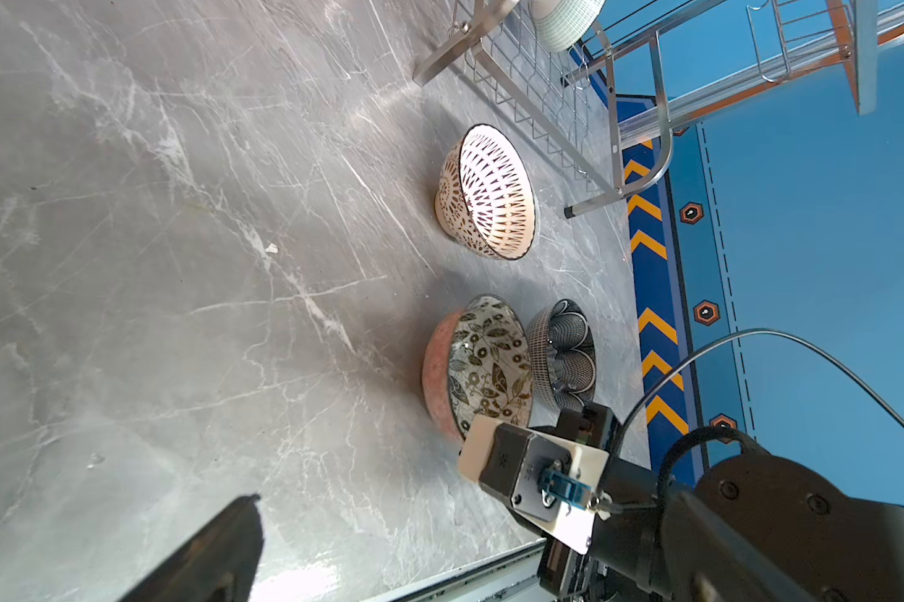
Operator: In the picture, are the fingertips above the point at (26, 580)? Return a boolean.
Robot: true
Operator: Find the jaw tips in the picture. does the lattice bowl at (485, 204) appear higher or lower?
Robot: higher
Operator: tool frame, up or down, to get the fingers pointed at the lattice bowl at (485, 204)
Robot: down
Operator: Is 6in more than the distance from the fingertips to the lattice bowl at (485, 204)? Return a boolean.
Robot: false
